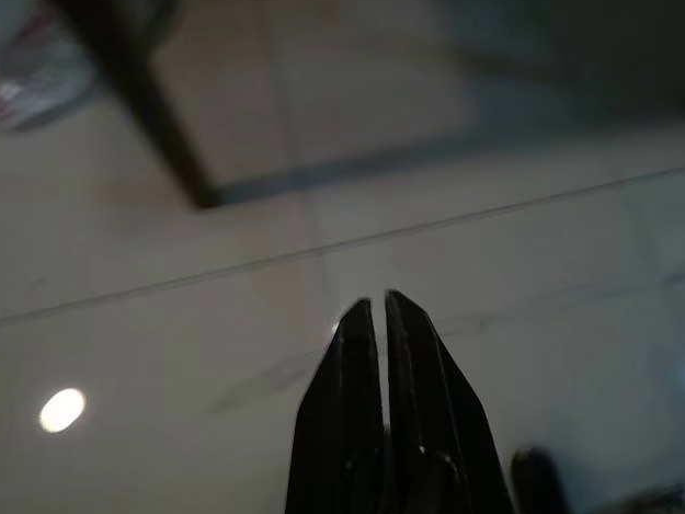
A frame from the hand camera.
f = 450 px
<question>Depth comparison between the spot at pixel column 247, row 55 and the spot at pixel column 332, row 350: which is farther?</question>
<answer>spot at pixel column 247, row 55</answer>
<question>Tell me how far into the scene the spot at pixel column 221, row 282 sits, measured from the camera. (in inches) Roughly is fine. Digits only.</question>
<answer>32</answer>
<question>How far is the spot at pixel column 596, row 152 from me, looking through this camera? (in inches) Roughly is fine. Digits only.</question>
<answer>35</answer>
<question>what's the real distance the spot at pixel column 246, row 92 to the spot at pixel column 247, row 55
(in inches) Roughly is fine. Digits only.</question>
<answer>3</answer>
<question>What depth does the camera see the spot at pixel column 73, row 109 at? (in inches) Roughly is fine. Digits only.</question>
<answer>35</answer>
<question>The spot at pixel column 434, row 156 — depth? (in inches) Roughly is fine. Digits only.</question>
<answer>34</answer>
